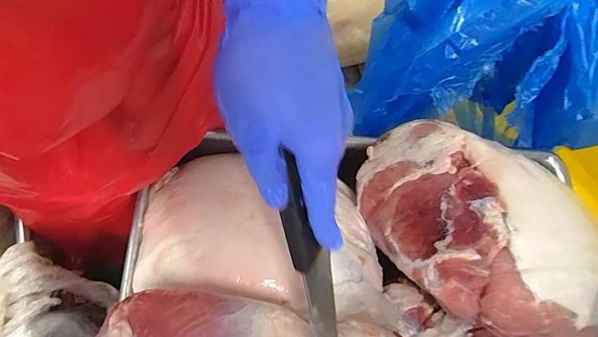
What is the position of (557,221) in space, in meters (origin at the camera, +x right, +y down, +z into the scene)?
(0.237, 0.049, 0.388)

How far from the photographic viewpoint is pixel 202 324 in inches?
13.41

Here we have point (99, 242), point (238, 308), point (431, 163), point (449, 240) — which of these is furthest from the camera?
point (99, 242)

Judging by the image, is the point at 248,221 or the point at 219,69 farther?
the point at 248,221

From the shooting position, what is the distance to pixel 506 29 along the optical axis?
589mm

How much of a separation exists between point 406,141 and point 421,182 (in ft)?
0.191

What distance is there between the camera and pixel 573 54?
0.600m

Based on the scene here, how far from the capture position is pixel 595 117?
60.3cm

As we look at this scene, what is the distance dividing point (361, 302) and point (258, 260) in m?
0.128

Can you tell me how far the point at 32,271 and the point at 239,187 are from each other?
290mm

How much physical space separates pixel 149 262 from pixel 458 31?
55.0 cm

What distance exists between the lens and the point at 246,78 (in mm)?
194

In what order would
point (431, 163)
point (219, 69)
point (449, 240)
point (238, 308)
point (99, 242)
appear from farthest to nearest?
point (99, 242), point (431, 163), point (449, 240), point (238, 308), point (219, 69)

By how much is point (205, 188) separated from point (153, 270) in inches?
4.68

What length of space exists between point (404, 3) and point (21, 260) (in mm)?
734

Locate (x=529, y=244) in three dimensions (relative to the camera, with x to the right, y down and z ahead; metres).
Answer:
(0.210, 0.070, 0.383)

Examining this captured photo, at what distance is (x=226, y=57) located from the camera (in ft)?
0.636

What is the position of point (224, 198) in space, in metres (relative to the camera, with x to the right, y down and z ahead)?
(-0.099, 0.038, 0.471)

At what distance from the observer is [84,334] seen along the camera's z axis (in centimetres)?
50.0

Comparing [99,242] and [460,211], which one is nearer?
[460,211]

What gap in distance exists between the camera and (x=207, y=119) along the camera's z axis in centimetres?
47.2

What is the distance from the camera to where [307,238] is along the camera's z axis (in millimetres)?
263

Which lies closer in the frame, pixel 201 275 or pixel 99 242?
pixel 201 275
